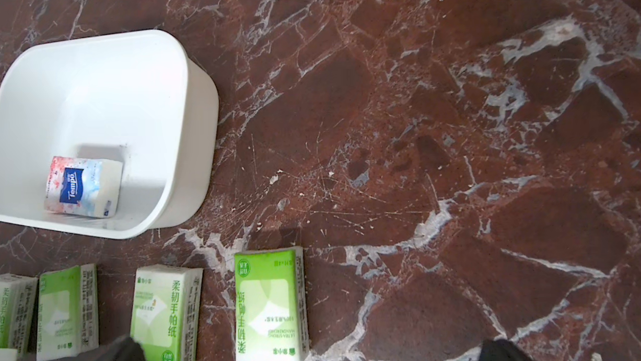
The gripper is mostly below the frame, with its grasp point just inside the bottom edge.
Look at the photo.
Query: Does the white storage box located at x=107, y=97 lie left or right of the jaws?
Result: left
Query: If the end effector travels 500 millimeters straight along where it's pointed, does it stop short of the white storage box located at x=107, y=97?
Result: No.
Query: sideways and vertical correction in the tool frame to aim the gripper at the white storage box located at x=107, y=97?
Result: 230 millimeters left; 39 millimeters down.
